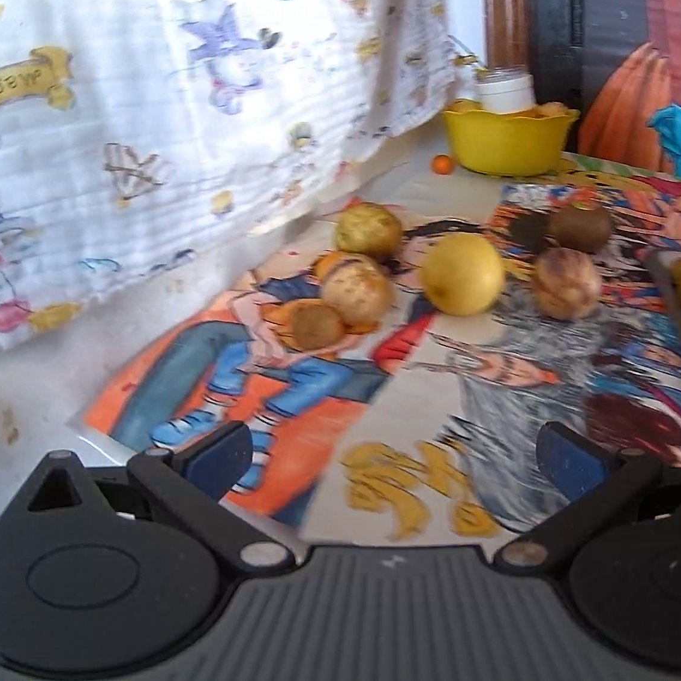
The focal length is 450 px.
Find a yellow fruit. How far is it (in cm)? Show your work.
Location: (463, 273)
Endpoints: (417, 274), (506, 274)
Span in the image = 506 - 417 = 89 px
Real span ~ 6.0 cm
Distance from the camera = focal length * real span / span in the image = 450 * 6.0 / 89 = 30.3 cm
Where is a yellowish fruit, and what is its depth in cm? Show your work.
Location: (368, 228)
Endpoints: (337, 221), (402, 239)
Span in the image = sqrt((402 - 337)**2 + (239 - 221)**2) = 67 px
Real span ~ 5.6 cm
Distance from the camera = focal length * real span / span in the image = 450 * 5.6 / 67 = 37.6 cm
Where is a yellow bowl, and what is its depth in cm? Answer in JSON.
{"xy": [505, 141], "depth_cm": 56.2}
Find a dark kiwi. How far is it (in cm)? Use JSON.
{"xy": [580, 228], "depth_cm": 37.2}
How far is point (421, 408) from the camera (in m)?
0.22
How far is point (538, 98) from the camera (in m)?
0.88
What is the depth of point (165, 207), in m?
0.20
